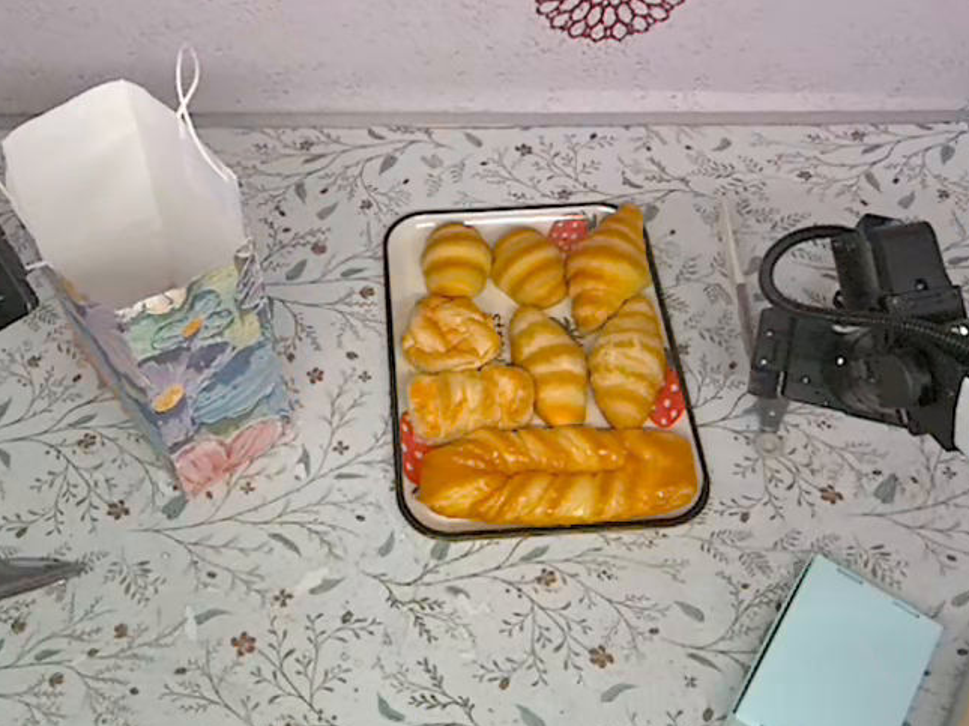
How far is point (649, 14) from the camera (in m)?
1.194
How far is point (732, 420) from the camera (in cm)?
101.1
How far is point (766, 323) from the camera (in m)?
0.838
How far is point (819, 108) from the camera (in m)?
1.280
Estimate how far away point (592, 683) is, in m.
0.860
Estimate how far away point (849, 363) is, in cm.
75.2
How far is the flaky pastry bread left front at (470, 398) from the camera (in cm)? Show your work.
Edges: (404, 410), (537, 387)
Physical size ≈ 11.6 cm
Size in the image = √((537 − 404)² + (410 − 387)²) = 135 px
Focal length ≈ 1120 px
Distance = focal length × physical size ÷ size in the image = 1120 × 11.6 ÷ 135 = 96.2 cm
